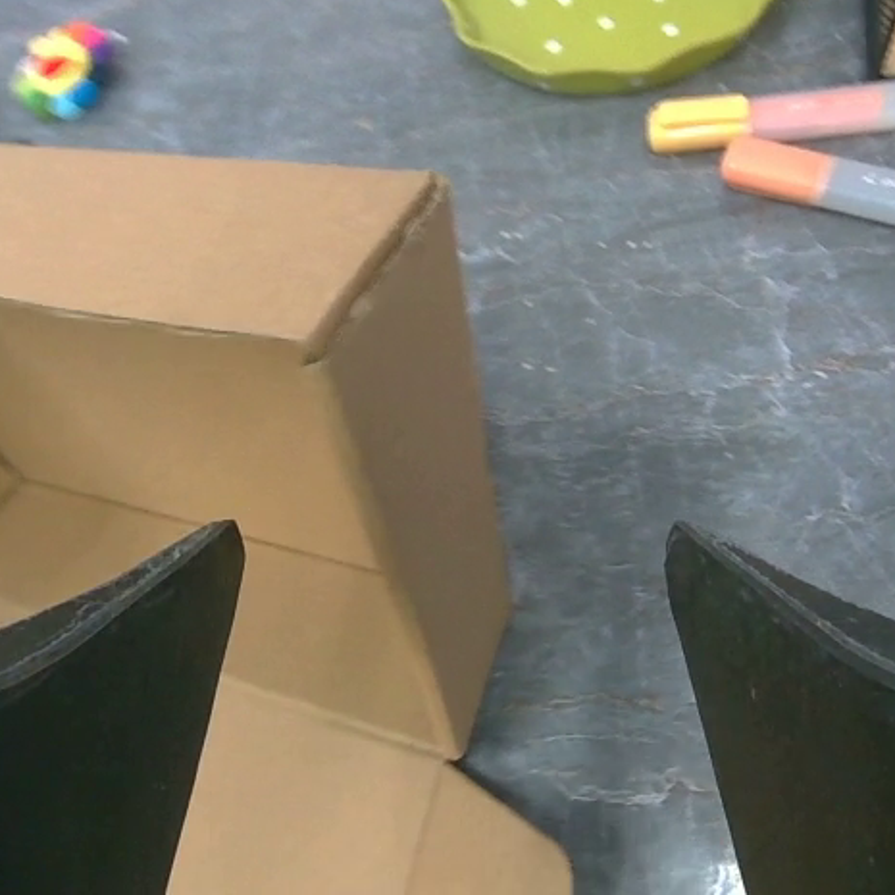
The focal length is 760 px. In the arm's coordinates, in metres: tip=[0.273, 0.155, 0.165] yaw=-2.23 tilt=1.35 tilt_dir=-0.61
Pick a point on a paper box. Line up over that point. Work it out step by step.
Paper box: pixel (116, 351)
Spot straight below the gripper: (554, 671)
Error right in the picture ~ -0.128 m
Error up in the picture ~ 0.094 m
Picture right, in the arm's axes = (cos(yaw), sin(yaw)) = (cos(-2.23), sin(-2.23)) = (-0.612, -0.790)
Picture up, in the arm's axes = (-sin(yaw), cos(yaw)) = (0.790, -0.612)
Move = error right * picture right + error up * picture up = -0.128 * (-0.612, -0.790) + 0.094 * (0.790, -0.612) = (0.153, 0.044) m
New position = tip + move = (0.273, 0.155) + (0.153, 0.044) = (0.426, 0.199) m
Length of the move = sqrt(0.153**2 + 0.044**2) = 0.159 m
Already lined up (within 0.02 m)? 0.159 >= 0.02, so no
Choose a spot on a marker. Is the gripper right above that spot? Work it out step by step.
Marker: pixel (767, 168)
Spot straight below the gripper: (554, 671)
Error right in the picture ~ 0.112 m
Error up in the picture ~ 0.205 m
Picture right, in the arm's axes = (cos(yaw), sin(yaw)) = (cos(-2.23), sin(-2.23)) = (-0.612, -0.790)
Picture up, in the arm's axes = (-sin(yaw), cos(yaw)) = (0.790, -0.612)
Move = error right * picture right + error up * picture up = 0.112 * (-0.612, -0.790) + 0.205 * (0.790, -0.612) = (0.093, -0.214) m
New position = tip + move = (0.273, 0.155) + (0.093, -0.214) = (0.366, -0.059) m
Length of the move = sqrt(0.093**2 + (-0.214)**2) = 0.233 m
Lined up (within 0.02 m)? 0.233 >= 0.02, so no
